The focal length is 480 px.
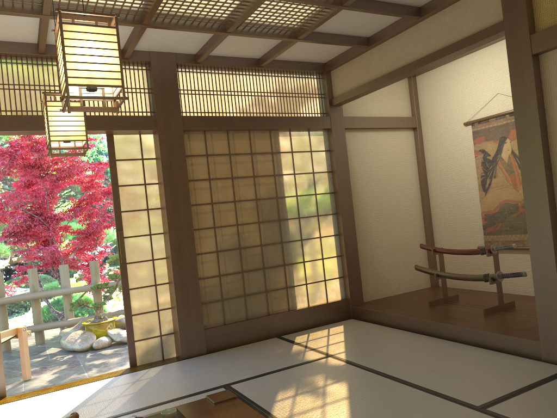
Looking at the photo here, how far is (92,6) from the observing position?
3548mm

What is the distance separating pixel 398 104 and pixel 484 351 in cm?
344

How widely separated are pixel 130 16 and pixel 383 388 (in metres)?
3.38

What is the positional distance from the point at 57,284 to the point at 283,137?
6.88m

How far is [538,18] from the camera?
3449 millimetres

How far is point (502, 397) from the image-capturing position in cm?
301

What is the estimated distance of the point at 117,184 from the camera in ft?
15.2

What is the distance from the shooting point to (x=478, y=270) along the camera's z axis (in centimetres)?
573

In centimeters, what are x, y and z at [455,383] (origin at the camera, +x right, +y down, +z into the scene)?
(121, 120, 330)

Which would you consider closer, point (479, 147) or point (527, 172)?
point (527, 172)

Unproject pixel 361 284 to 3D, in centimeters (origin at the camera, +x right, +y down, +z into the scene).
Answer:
(100, 91, 579)

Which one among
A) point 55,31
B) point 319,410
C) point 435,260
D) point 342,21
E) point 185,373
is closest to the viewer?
point 55,31

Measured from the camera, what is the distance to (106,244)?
10.5 meters

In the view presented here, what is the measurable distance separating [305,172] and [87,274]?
189 inches

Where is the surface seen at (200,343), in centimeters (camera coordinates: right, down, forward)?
(-76, 131, 473)

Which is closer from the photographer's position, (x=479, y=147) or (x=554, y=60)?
(x=554, y=60)

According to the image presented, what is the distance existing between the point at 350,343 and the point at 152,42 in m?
3.36

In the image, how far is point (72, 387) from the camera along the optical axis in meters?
4.13

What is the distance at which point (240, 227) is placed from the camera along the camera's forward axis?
5105mm

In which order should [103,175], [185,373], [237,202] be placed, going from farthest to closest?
[103,175], [237,202], [185,373]

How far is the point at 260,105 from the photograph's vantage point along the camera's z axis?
5.31 meters

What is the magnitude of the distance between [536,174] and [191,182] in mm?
3080

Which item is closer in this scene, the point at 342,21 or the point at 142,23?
the point at 142,23
